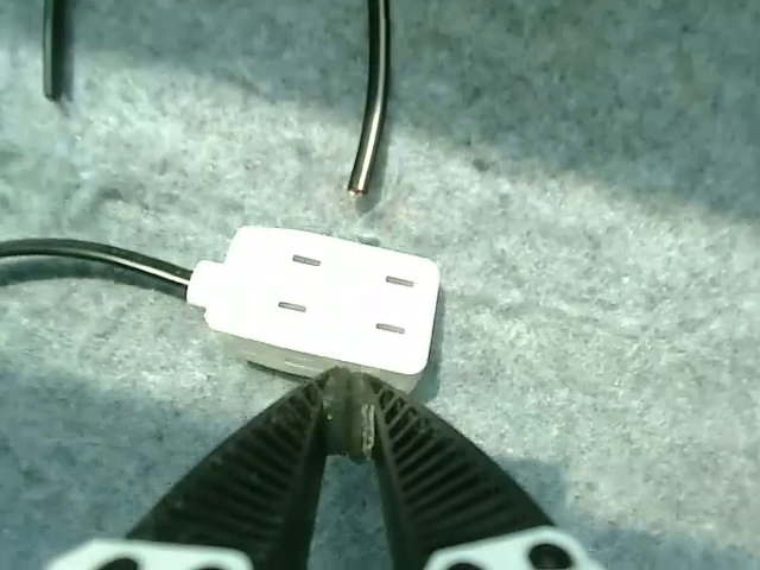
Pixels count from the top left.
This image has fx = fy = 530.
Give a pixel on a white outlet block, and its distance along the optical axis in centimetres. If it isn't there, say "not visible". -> (322, 308), 12.6 centimeters
